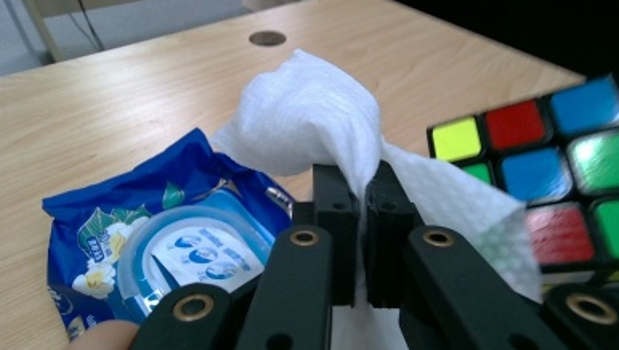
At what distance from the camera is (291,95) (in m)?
0.127

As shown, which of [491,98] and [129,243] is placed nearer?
[129,243]

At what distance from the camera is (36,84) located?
0.365 m

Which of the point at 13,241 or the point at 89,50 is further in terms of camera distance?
the point at 89,50

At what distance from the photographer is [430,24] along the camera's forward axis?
51.4 centimetres

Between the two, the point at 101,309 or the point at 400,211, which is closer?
the point at 400,211

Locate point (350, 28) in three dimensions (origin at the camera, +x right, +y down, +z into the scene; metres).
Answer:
(0.058, -0.209, 0.496)

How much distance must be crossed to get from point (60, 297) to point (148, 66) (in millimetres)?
288

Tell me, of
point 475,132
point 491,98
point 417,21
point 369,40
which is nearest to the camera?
point 475,132

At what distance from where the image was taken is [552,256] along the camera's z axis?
10.9cm

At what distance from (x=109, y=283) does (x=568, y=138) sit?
22.0 centimetres

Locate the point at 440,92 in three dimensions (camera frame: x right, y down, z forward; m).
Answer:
(0.144, -0.091, 0.381)

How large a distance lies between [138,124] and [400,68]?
0.964 feet

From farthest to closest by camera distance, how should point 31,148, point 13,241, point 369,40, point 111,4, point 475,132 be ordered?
point 111,4 > point 369,40 > point 31,148 > point 13,241 > point 475,132

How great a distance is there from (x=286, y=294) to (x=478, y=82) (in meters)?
0.414

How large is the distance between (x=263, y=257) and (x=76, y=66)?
350 mm

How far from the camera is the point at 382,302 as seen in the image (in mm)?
84

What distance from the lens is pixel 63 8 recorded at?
1295mm

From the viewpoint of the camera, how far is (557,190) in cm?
13.5

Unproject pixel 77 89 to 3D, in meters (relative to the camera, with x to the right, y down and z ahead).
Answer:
(-0.240, -0.089, 0.361)

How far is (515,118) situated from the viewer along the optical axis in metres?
0.157

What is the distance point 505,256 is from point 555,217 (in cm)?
3.5

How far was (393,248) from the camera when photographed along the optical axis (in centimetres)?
8.1
